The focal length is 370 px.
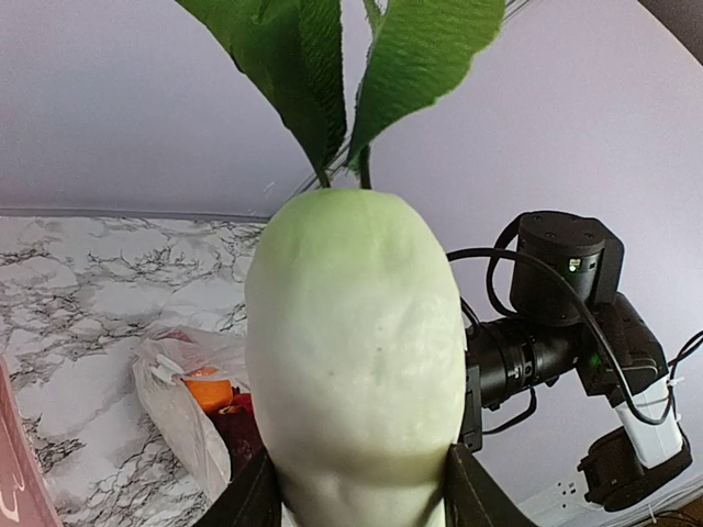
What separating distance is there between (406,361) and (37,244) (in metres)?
0.531

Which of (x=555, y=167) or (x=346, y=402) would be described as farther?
(x=555, y=167)

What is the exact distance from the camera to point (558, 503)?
375 mm

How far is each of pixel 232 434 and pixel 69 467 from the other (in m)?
0.188

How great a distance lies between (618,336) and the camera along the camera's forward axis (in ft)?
0.686

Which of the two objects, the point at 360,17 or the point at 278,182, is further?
the point at 278,182

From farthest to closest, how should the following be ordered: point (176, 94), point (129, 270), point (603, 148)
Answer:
1. point (603, 148)
2. point (129, 270)
3. point (176, 94)

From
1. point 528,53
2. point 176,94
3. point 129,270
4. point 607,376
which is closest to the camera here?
point 607,376

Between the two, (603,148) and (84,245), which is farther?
(603,148)

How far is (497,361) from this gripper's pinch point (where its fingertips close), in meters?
0.153

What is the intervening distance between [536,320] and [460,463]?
6.86 inches

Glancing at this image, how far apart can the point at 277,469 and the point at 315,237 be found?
0.185 ft

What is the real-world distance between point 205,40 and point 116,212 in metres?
0.307

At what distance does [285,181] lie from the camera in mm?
772

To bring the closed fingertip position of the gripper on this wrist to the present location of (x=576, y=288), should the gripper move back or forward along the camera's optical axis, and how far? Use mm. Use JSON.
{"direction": "forward", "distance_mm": 105}

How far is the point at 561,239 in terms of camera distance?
0.639 ft

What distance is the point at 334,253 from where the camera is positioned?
2.72 inches

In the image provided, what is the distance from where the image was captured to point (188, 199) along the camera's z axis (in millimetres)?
625

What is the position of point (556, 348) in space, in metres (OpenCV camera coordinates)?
(0.136, 0.054, 0.227)

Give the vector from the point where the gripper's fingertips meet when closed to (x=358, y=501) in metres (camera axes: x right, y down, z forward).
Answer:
(-0.001, -0.001, -0.020)

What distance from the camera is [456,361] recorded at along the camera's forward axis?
0.077 metres

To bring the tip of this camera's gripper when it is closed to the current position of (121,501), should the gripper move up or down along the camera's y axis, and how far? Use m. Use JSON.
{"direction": "down", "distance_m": 0.189}

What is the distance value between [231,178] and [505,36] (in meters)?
0.619

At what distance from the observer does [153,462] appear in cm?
34.0

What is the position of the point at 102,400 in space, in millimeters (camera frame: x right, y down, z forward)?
(-294, 149, 339)

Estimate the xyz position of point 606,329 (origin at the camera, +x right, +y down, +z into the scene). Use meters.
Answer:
(0.167, 0.040, 0.209)

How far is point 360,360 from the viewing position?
0.225ft
